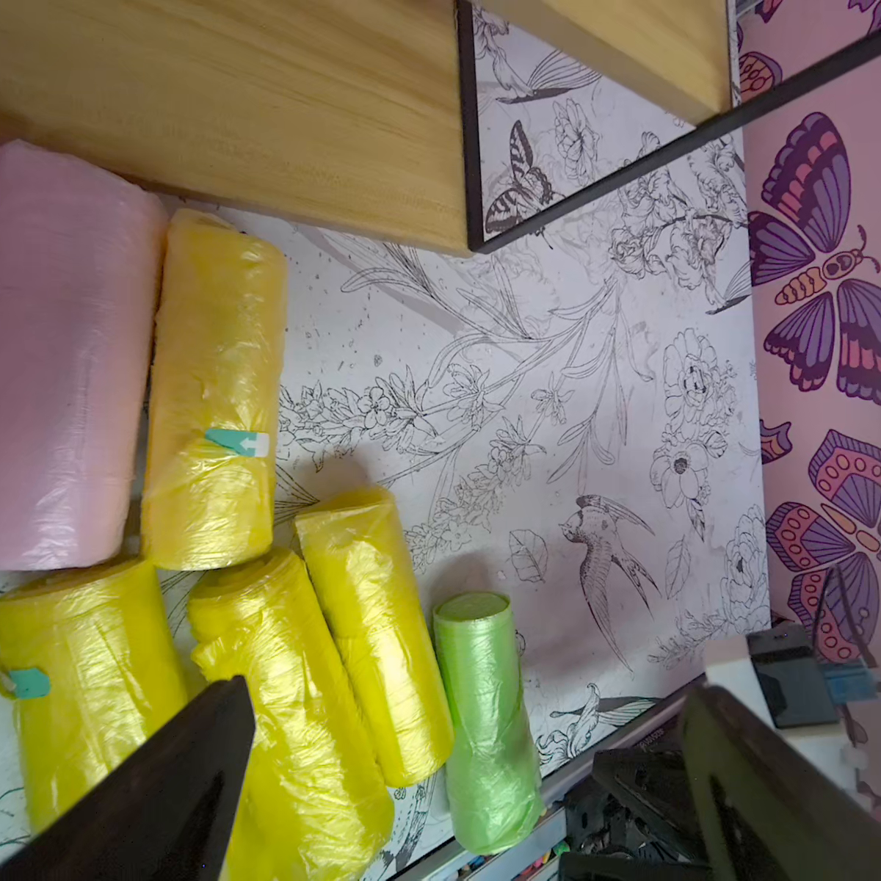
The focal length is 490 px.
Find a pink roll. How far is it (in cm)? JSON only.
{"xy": [56, 325], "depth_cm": 17.7}
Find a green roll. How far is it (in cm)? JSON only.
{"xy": [491, 769], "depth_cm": 28.6}
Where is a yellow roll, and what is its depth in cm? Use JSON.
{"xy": [208, 497], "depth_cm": 20.3}
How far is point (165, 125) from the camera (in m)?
0.227
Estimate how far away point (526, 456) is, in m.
0.365
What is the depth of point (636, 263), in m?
0.455
